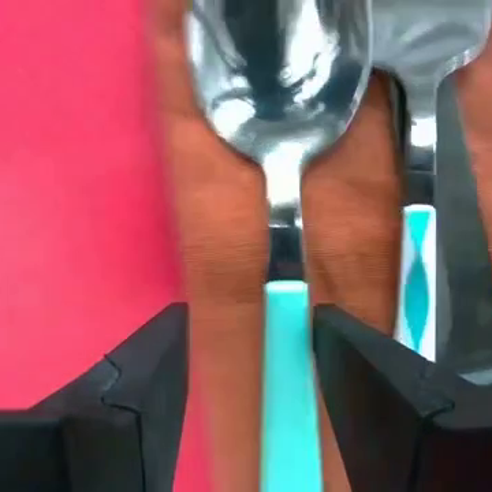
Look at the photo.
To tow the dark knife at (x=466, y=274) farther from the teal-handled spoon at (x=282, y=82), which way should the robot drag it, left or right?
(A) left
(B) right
(B) right
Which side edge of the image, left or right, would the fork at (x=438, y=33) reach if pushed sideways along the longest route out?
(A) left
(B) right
(A) left
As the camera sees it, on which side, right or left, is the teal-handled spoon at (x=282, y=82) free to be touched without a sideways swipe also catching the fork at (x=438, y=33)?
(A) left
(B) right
(A) left
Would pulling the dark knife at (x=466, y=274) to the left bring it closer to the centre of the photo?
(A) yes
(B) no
(A) yes
